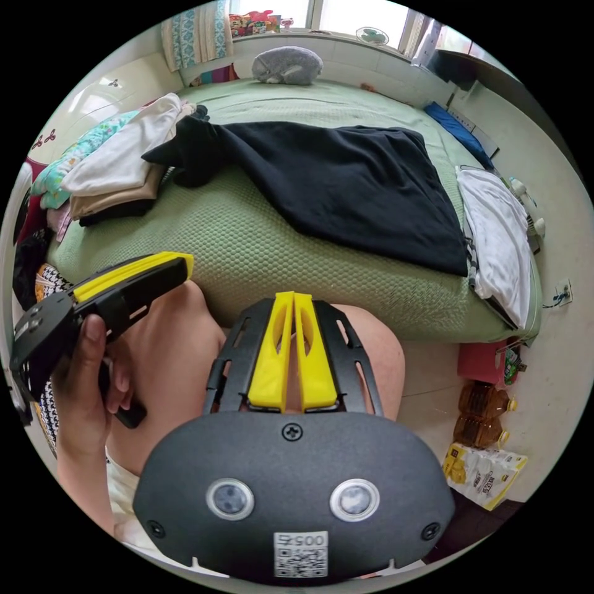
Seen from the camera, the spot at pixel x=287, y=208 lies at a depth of 18.7cm.
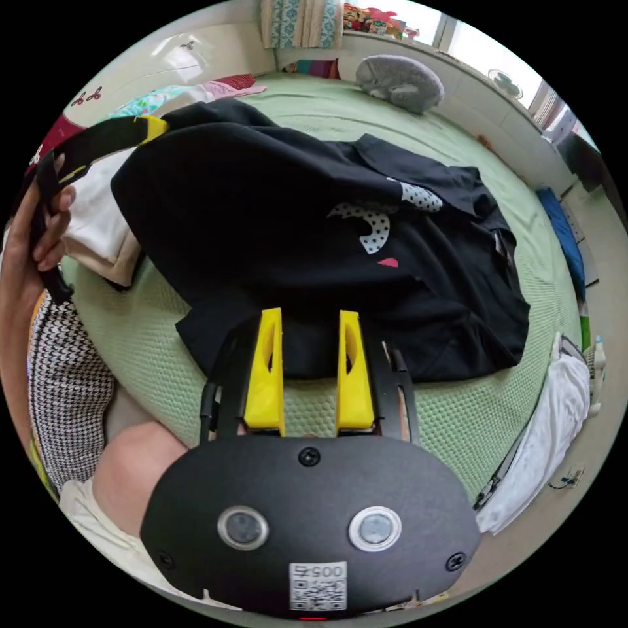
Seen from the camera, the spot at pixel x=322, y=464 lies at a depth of 4.3cm.
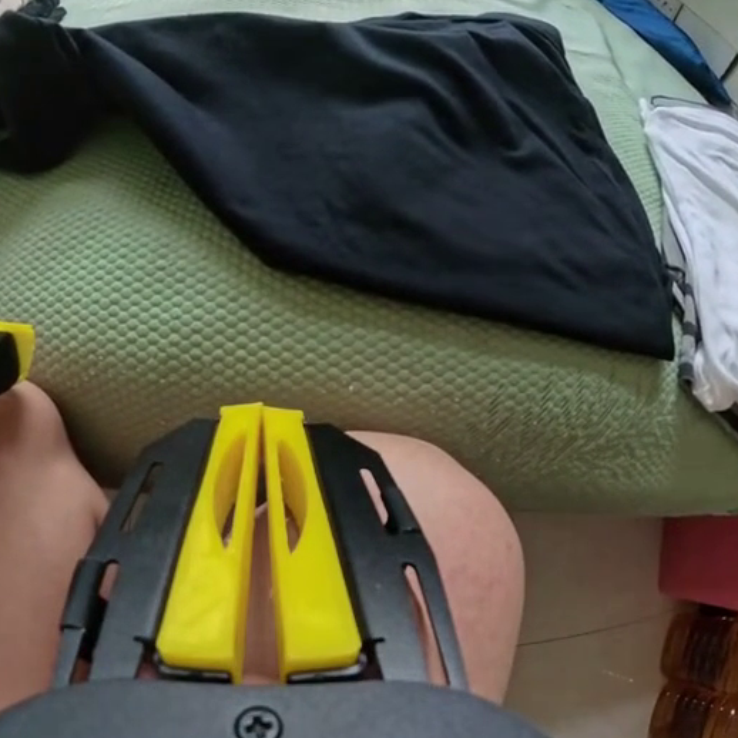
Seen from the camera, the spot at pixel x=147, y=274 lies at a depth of 18.7cm.
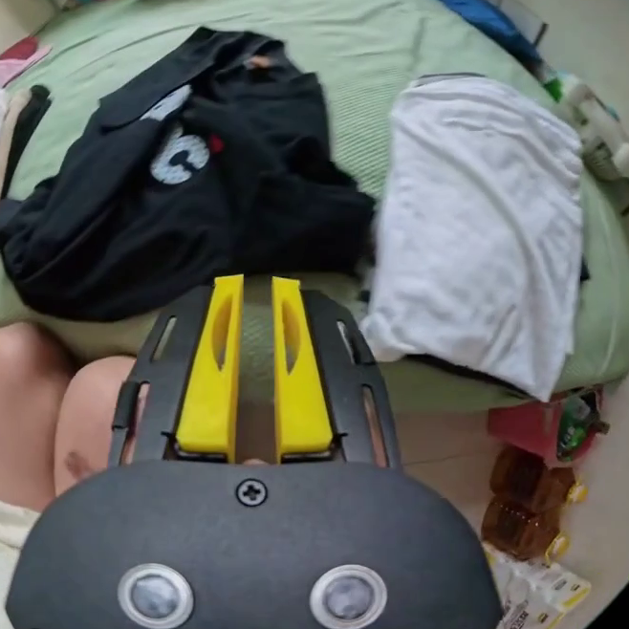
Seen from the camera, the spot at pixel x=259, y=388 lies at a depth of 25.4cm.
